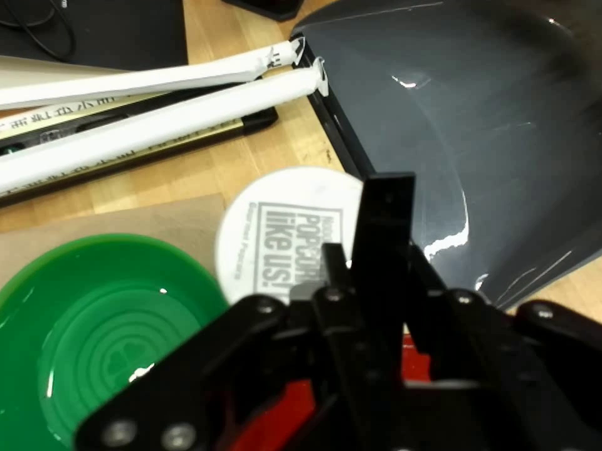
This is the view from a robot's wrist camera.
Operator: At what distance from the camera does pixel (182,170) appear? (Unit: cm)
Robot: 29.5
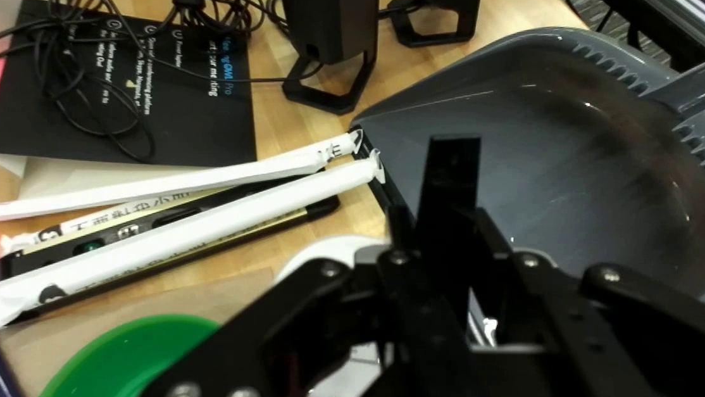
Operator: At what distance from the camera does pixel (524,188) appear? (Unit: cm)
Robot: 33.6
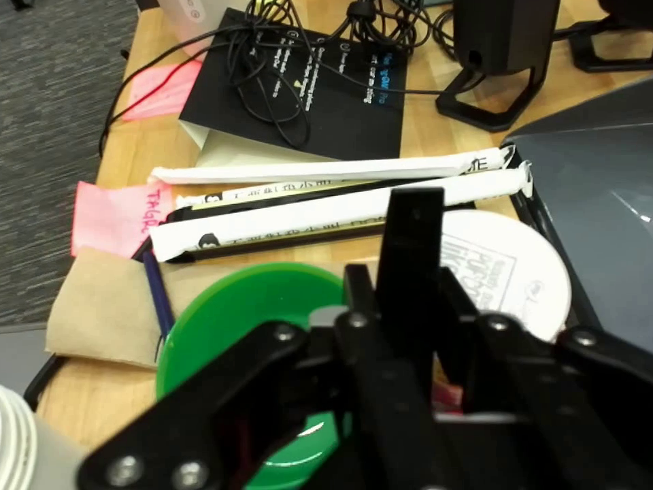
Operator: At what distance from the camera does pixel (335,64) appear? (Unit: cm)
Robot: 43.4
